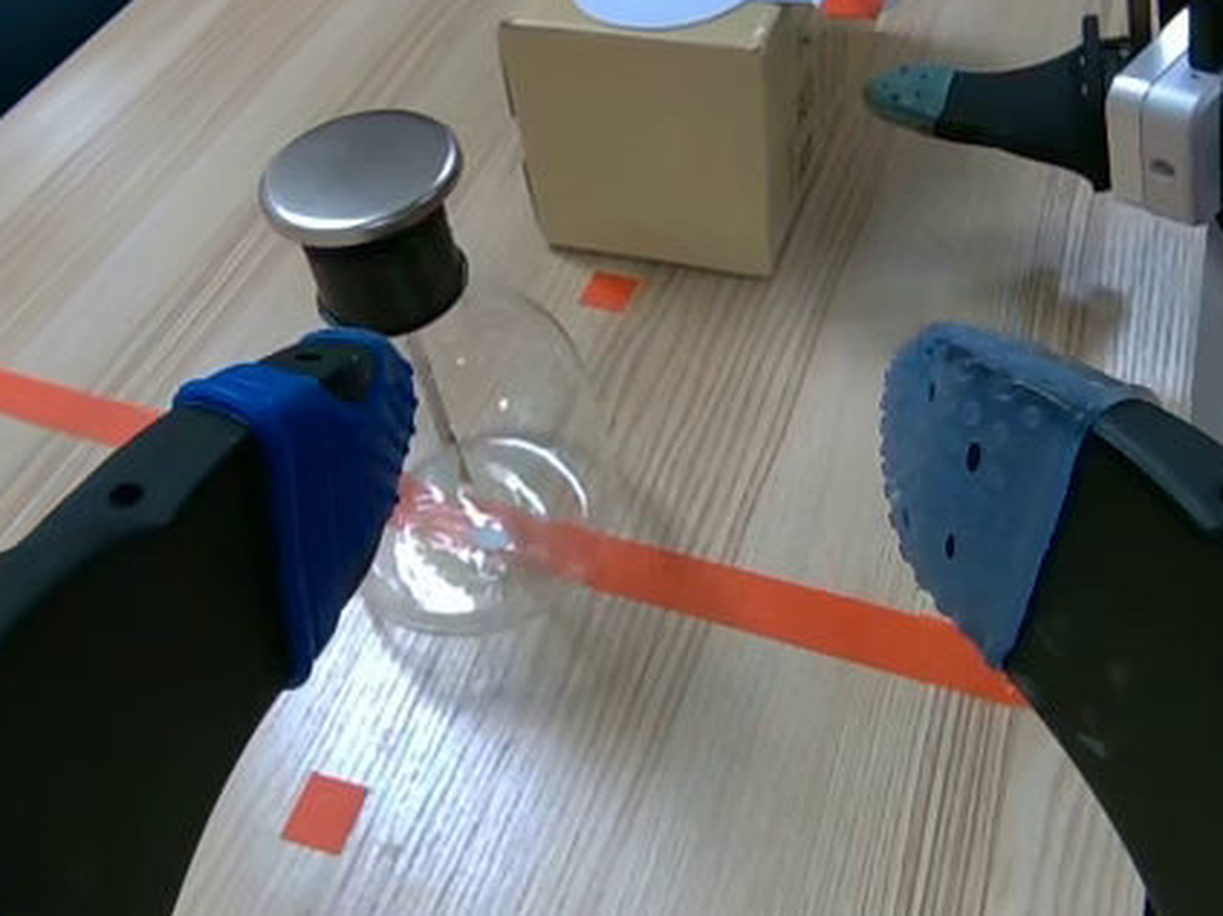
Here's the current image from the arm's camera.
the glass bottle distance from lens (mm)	397
